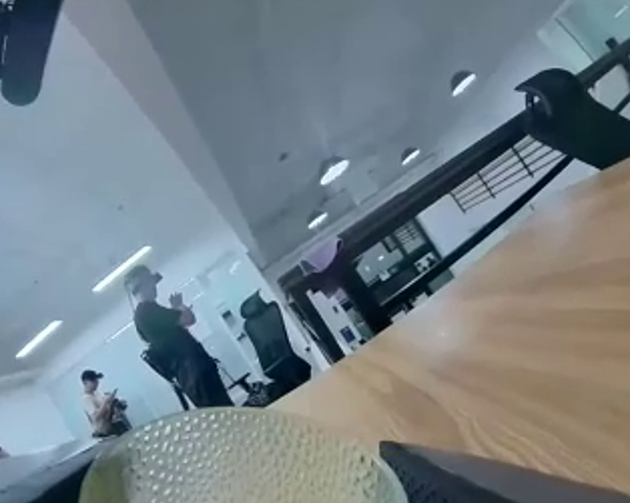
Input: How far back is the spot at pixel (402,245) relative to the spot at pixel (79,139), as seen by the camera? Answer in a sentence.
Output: The depth of the spot at pixel (402,245) minus the depth of the spot at pixel (79,139) comes out to 5.9 metres.
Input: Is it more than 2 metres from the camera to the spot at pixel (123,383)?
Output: yep
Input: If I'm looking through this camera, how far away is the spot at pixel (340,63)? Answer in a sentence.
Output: Seen from the camera, the spot at pixel (340,63) lies at a depth of 3.9 metres.
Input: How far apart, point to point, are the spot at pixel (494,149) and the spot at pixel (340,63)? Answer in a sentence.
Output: The straight-line distance between the spot at pixel (494,149) and the spot at pixel (340,63) is 3.7 metres.
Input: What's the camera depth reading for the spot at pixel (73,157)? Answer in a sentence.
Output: From the viewpoint of this photo, the spot at pixel (73,157) is 2.6 metres away.
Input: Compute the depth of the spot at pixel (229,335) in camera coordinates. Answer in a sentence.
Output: The spot at pixel (229,335) is at a depth of 5.3 metres.
